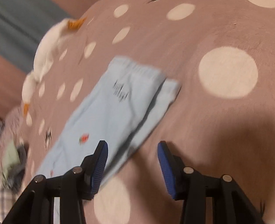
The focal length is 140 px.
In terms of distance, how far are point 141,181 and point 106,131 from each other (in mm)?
75

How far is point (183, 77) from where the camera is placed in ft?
0.448

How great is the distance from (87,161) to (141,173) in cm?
5.7

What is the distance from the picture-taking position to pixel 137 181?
11.8cm

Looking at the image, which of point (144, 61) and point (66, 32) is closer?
point (144, 61)

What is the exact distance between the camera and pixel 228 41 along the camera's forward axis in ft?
0.367

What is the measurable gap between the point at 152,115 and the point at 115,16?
44.7 centimetres

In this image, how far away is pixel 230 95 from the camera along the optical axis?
96 mm

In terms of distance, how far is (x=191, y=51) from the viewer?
0.143 m

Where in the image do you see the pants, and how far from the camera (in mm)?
(111,116), 168 mm

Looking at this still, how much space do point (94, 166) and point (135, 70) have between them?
0.443 ft

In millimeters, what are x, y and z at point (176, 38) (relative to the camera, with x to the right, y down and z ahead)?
(58, -107, 171)

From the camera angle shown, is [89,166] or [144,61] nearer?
[89,166]

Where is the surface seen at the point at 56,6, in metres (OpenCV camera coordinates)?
(-0.750, -0.993, 0.791)

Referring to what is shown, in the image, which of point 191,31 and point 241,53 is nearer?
point 241,53

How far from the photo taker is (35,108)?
20.36 inches

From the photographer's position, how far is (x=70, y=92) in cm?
36.1

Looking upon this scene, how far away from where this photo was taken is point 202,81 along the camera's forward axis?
0.394 ft
